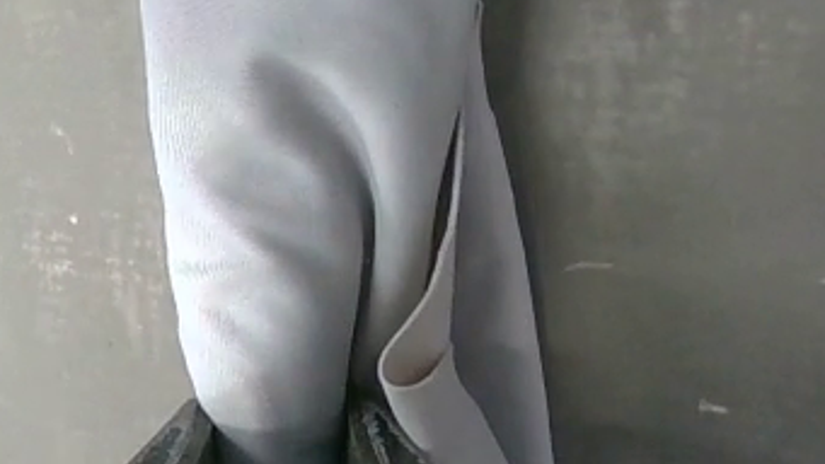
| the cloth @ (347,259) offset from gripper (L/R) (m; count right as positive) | 0.008 |
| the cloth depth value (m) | 0.126 |
